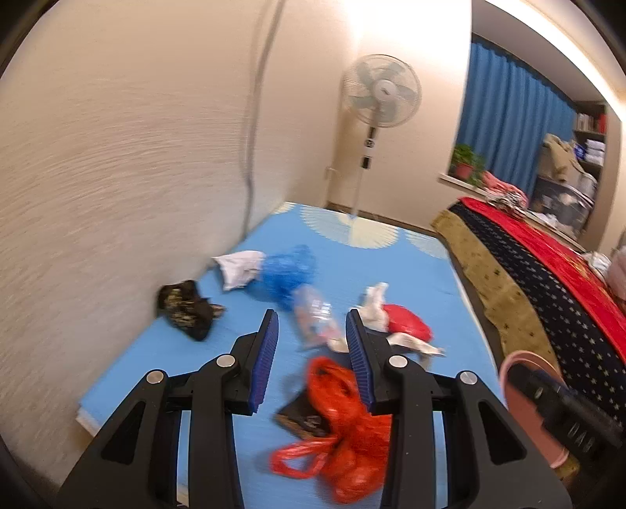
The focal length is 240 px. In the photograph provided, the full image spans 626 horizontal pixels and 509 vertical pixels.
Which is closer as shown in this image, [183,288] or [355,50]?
[183,288]

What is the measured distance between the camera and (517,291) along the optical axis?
1.547ft

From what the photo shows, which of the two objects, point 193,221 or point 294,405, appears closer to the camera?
point 294,405

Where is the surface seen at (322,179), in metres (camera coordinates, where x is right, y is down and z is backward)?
(0.053, -0.420, -1.272)

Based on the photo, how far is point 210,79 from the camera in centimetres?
21.6

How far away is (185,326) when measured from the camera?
0.236 meters

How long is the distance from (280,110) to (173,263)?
0.381 metres

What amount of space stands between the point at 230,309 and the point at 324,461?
21.5cm

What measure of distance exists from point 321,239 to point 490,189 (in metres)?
1.692

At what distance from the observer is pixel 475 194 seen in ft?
4.613

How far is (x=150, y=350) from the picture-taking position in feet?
0.662

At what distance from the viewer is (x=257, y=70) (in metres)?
0.302

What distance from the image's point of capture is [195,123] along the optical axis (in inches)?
9.04

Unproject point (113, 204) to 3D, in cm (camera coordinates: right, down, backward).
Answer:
(-17.7, -4.6, -15.6)

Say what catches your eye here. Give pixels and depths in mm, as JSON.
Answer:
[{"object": "white crumpled paper", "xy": [239, 266], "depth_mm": 339}]

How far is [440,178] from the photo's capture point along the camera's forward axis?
4.737 feet

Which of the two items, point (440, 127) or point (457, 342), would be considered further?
point (440, 127)

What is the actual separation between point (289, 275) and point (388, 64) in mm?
1258
